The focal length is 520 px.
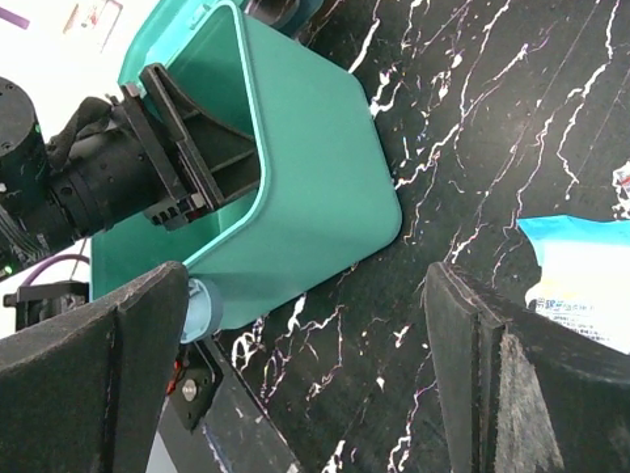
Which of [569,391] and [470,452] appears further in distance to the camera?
[470,452]

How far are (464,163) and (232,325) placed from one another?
0.215m

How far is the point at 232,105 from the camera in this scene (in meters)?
0.402

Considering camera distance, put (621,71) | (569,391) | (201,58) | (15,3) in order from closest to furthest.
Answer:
(569,391), (621,71), (201,58), (15,3)

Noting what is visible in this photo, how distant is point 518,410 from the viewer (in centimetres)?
7.9

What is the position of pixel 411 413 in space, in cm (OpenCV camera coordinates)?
(6.0, 10.9, 32.1)

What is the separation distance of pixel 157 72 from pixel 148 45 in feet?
0.771

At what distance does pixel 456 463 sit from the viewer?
4.57 inches

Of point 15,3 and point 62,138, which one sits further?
point 15,3

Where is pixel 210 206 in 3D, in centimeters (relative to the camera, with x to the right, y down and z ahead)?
(-6.5, -1.9, 32.5)

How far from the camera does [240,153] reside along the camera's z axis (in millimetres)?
343

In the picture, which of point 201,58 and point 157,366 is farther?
point 201,58

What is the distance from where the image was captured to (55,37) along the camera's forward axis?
0.601 metres

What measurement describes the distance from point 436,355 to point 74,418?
0.085 meters

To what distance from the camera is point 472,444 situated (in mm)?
104

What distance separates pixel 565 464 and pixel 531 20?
0.976 ft

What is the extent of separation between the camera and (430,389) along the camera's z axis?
313mm

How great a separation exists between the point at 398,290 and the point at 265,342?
144 mm

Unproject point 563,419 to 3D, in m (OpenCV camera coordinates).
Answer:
(0.031, 0.023, 0.064)

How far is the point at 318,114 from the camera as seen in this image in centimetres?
31.6

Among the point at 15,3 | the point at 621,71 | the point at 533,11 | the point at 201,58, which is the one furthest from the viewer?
the point at 15,3

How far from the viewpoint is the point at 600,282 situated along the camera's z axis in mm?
224

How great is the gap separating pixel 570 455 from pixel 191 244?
1.403ft
